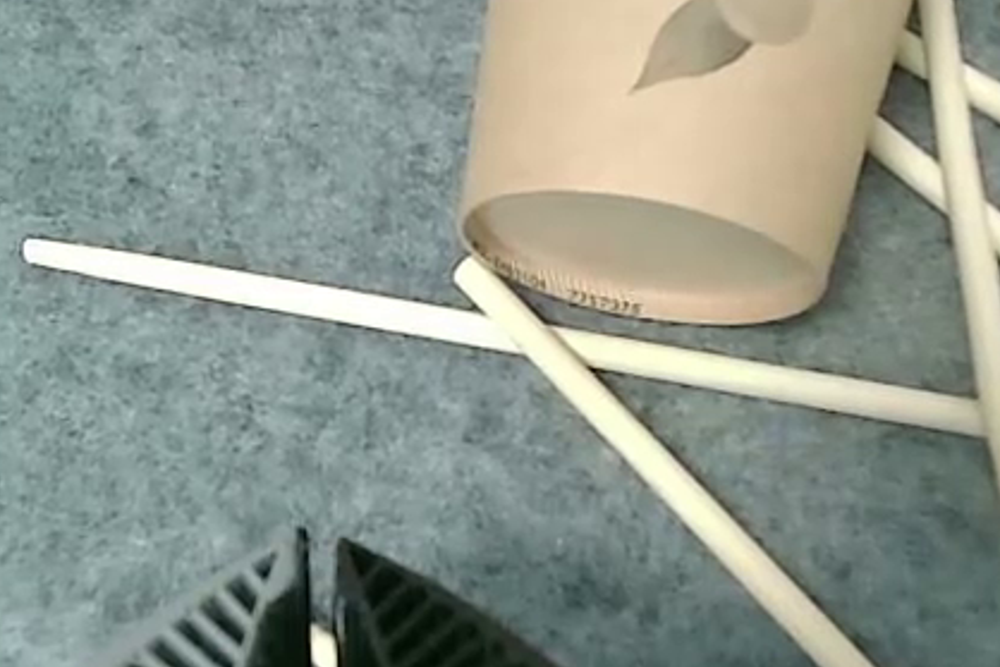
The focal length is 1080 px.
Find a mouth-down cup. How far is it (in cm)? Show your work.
Position in the image: (711, 49)
Endpoints: (486, 19), (886, 76)
Apparent size = √((886 - 486)² + (76 - 19)²) = 404 px
Actual size ≈ 5.2 cm
Depth = focal length · actual size / apparent size = 1080 · 5.2 / 404 = 13.9 cm
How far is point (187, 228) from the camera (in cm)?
18.5
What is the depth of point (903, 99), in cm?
18.4
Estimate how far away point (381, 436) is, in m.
0.169
